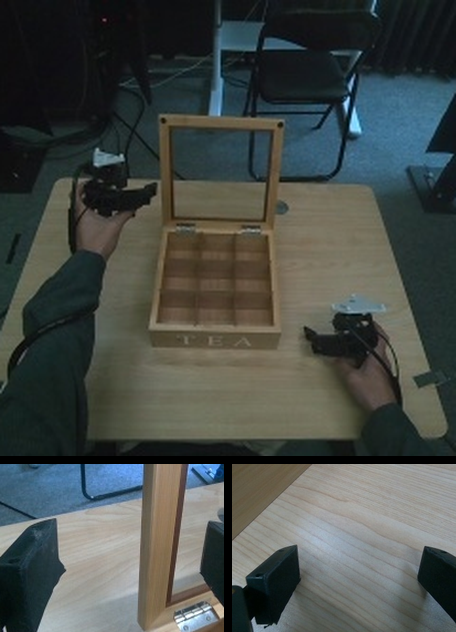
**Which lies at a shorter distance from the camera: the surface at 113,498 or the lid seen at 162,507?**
The closer one is the lid seen at 162,507.

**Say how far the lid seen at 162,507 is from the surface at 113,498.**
Estimated: 1141mm.

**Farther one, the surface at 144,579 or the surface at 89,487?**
The farther one is the surface at 89,487.

